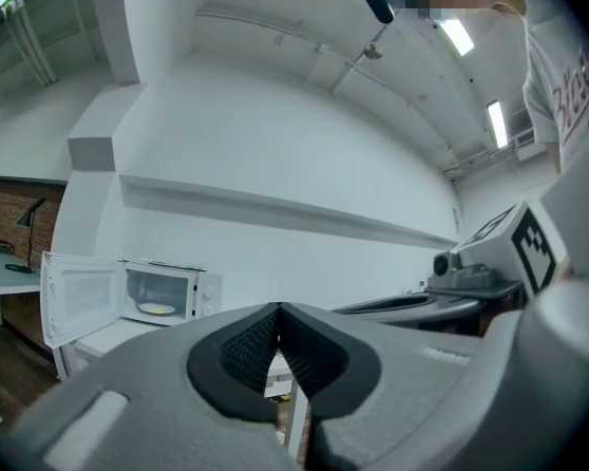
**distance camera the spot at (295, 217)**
Roughly 1.20 metres

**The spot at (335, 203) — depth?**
Roughly 1.19 metres

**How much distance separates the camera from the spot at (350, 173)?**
Roughly 1.34 metres

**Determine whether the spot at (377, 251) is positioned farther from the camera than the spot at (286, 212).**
Yes

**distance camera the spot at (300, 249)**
Roughly 1.18 metres

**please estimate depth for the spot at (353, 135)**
Roughly 1.50 metres

